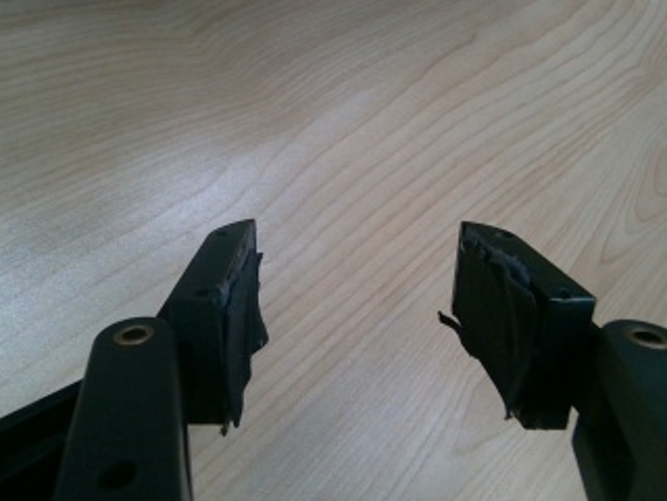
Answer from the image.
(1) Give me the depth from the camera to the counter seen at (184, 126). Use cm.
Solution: approximately 14.9cm
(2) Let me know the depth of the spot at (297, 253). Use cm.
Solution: approximately 15.5cm
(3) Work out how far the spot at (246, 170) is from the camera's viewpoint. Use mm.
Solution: approximately 155mm
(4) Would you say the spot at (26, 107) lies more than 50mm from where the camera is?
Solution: yes
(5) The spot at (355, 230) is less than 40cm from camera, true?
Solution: yes
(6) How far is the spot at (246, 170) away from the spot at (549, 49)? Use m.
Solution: approximately 0.202m
